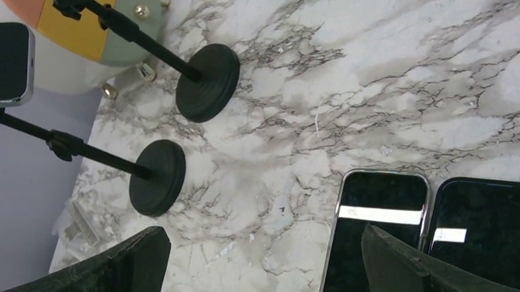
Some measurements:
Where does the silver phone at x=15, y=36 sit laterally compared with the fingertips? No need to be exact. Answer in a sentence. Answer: The TCP must translate sideways to align with the silver phone at x=15, y=36, by 19 cm to the left.
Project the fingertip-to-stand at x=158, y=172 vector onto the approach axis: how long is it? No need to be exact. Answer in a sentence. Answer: Counting only the direction the gripper points, the stand at x=158, y=172 is ahead of the jaw tips by 24 cm.
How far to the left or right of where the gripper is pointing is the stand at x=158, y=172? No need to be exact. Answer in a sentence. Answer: To be in line with the stand at x=158, y=172, the fingertips should slide 15 cm to the left.
